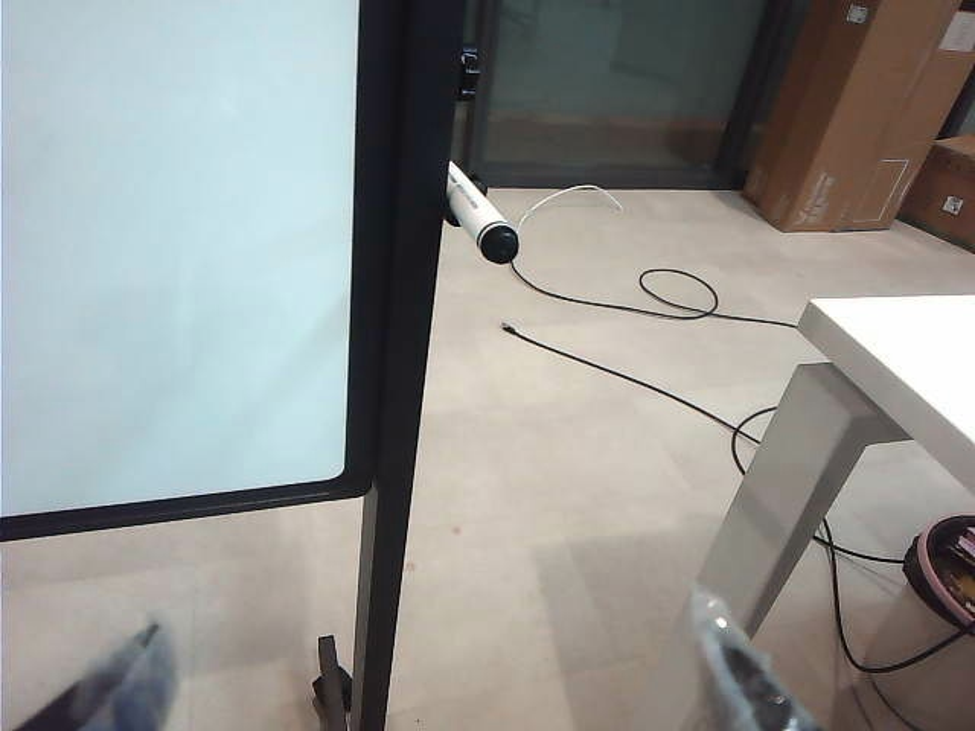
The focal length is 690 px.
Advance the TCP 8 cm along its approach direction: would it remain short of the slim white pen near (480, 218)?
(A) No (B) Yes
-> B
